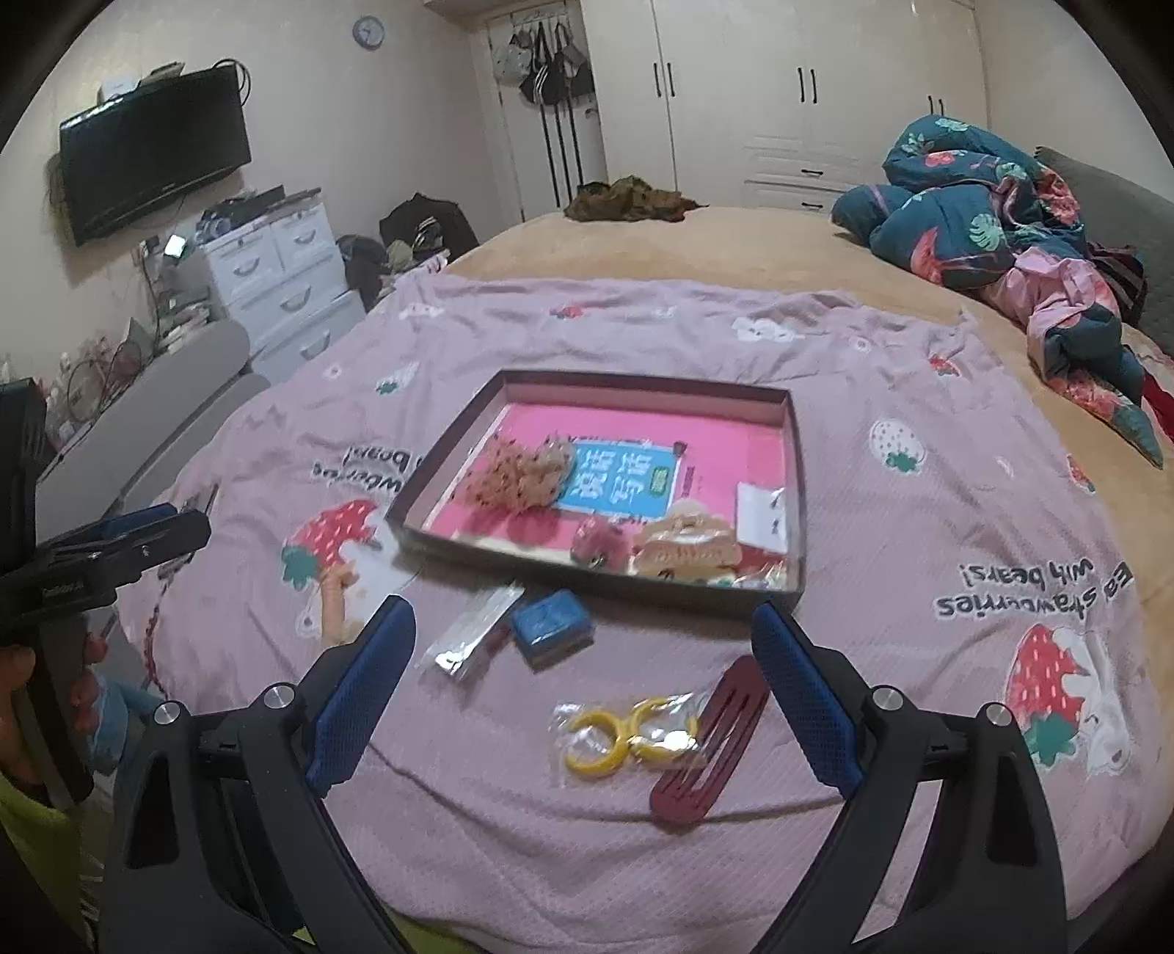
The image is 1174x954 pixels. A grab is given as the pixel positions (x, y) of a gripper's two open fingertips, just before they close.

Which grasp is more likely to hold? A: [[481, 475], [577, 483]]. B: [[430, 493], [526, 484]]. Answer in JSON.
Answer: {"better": "A", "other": "finger_hits_object"}

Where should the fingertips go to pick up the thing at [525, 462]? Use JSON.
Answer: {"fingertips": [[485, 464], [580, 470]]}

